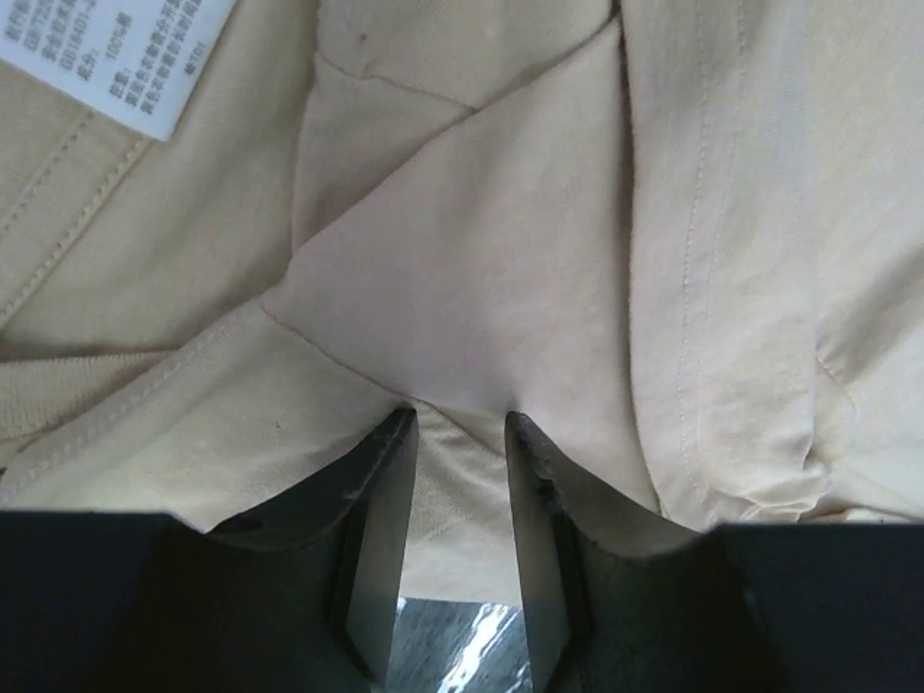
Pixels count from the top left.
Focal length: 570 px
Is the statement 'the white label seen at (126, 57) is to the left of the gripper, as the camera sees it' true or false? Answer in JSON.
=> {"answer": "true"}
Is the white label seen at (126, 57) less or more of a hazard to an arm working on the right side of the view than to one on the left? Answer in JSON.
=> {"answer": "less"}
If this photo were rotated 180 degrees, would the tan cloth seen at (630, 230) end up right of centre? Answer in JSON.
=> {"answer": "no"}
